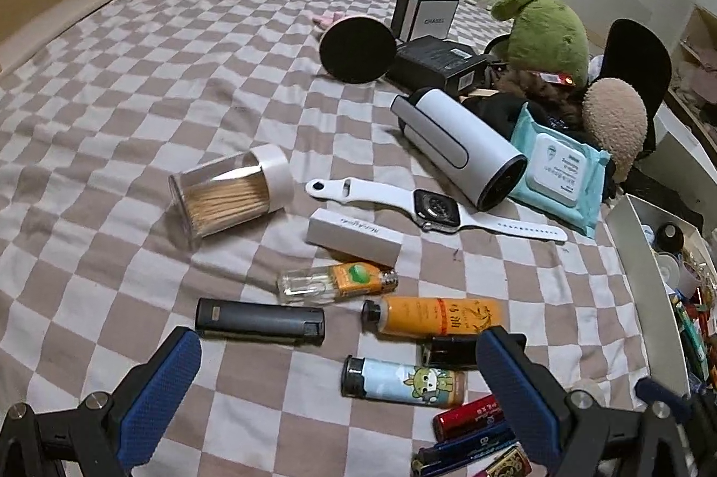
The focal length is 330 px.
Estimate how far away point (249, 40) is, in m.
0.406
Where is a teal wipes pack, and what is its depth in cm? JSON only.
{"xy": [562, 180], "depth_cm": 28.6}
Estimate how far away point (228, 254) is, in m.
0.217
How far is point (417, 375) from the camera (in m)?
0.185
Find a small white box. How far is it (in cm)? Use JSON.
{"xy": [367, 241], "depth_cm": 22.0}
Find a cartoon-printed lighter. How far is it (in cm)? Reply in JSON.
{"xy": [373, 379], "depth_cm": 17.9}
